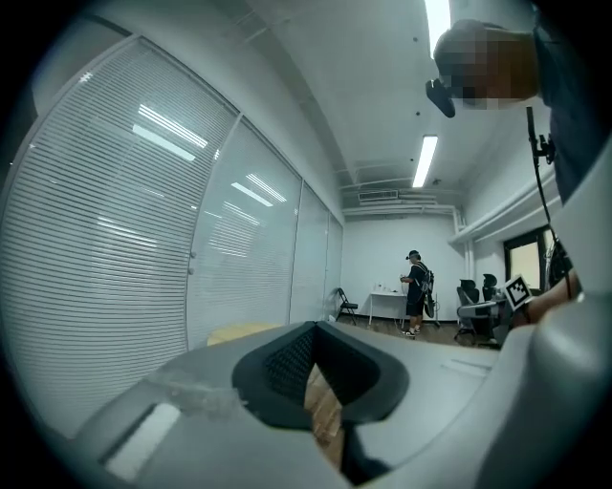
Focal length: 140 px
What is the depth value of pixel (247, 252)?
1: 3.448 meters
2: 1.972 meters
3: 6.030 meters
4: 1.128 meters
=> 4
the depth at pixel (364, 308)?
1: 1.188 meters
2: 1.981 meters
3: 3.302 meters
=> 3
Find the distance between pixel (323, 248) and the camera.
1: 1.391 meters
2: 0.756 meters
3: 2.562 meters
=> 3
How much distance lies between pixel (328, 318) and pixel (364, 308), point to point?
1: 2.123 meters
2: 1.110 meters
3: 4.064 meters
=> 2
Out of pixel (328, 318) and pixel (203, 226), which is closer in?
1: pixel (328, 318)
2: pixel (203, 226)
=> 2
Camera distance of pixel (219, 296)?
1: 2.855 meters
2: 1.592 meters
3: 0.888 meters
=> 3
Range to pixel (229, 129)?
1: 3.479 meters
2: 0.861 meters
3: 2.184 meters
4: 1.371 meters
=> 2
